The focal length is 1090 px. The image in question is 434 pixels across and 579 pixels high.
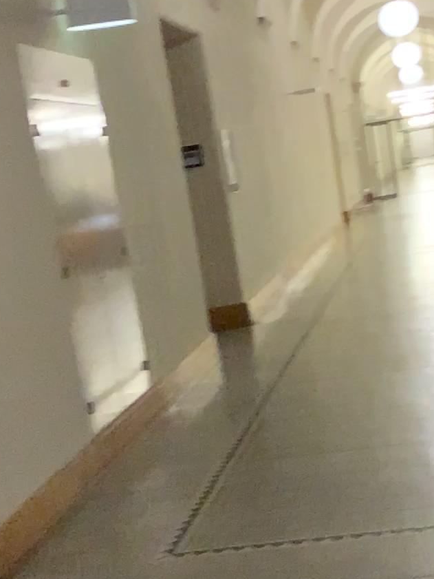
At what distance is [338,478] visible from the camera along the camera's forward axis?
15.9 ft

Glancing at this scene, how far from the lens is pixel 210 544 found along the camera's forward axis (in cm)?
429

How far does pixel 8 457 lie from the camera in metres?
4.69

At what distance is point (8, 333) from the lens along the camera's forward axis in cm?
489
